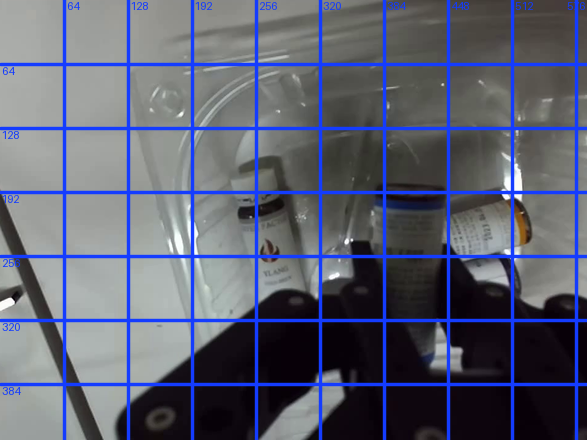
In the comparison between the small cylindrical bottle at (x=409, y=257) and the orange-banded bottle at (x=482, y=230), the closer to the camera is the small cylindrical bottle.
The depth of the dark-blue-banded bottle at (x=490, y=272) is 21.4 cm.
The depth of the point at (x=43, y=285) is 25.6 cm.
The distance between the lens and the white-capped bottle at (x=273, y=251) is 21.8 cm.
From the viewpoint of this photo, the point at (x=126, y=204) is 24.0 cm away.
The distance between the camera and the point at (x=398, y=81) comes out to 21.5 cm.
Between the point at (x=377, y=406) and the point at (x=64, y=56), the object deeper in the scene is the point at (x=64, y=56).
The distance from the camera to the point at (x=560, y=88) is 21.1 cm.
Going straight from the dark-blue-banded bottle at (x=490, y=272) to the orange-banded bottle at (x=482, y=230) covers 2.3 cm.
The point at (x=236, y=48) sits 21.6 cm from the camera.
